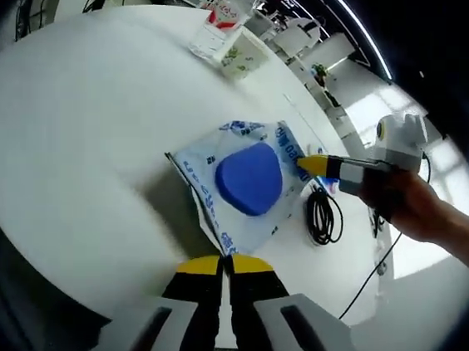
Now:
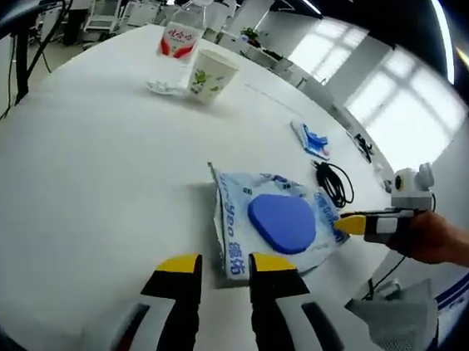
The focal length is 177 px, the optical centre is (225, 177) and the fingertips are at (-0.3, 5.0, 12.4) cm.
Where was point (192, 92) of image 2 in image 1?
[222, 64]
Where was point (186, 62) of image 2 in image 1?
[227, 38]
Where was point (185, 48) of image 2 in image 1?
[228, 23]
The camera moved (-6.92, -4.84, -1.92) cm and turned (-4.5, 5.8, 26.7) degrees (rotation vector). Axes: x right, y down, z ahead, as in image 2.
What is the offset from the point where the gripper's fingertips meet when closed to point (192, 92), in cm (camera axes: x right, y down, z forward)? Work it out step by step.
Same point in image 1: (222, 64)
Lens distortion: too large to triangulate
Depth by eye ≈ 25.9 cm
Right of the camera ≈ -5.4 cm
Down from the camera ≈ -13.7 cm
From the fingertips = (right, down, depth) − fingertips = (-5.4, -13.7, 25.9) − (-0.3, 5.0, 12.4) = (-5.1, -18.7, 13.5) cm
Would closing now pinch that exact spot? no
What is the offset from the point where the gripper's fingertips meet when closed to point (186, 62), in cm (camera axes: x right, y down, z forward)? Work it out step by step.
Same point in image 1: (227, 38)
Lens distortion: too large to triangulate
Depth by eye ≈ 21.3 cm
Right of the camera ≈ -5.7 cm
Down from the camera ≈ -16.7 cm
From the fingertips = (right, down, depth) − fingertips = (-5.7, -16.7, 21.3) − (-0.3, 5.0, 12.4) = (-5.4, -21.7, 8.9) cm
Would closing now pinch that exact spot? no
